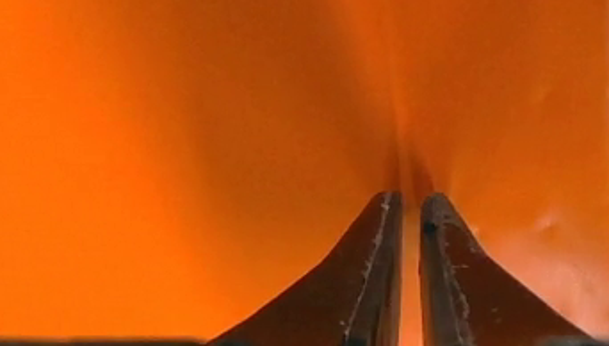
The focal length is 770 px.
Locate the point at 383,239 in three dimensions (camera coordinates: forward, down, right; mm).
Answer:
(126, 11, 13)

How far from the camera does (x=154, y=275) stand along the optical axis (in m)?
0.179

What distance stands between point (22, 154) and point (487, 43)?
101mm

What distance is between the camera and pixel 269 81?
15.7 cm

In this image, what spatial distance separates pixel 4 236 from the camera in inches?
7.11

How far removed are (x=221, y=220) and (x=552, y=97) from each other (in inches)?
2.96

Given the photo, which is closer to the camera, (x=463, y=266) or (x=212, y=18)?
(x=463, y=266)

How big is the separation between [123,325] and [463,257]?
0.102 m

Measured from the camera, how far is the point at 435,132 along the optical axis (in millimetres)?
152

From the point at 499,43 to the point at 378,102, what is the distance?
0.087 feet

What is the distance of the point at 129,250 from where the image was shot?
7.02 inches

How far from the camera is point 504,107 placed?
0.150 meters

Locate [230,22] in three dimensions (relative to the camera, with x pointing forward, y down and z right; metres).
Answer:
(0.154, -0.030, -0.014)

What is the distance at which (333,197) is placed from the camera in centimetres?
16.3

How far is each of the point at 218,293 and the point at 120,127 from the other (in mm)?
42

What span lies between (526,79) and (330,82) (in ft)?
0.128

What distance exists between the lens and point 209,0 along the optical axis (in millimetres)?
153

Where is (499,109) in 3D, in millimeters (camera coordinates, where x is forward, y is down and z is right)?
(150, -13, 39)

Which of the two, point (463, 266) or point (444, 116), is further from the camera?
point (444, 116)

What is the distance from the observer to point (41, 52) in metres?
0.164
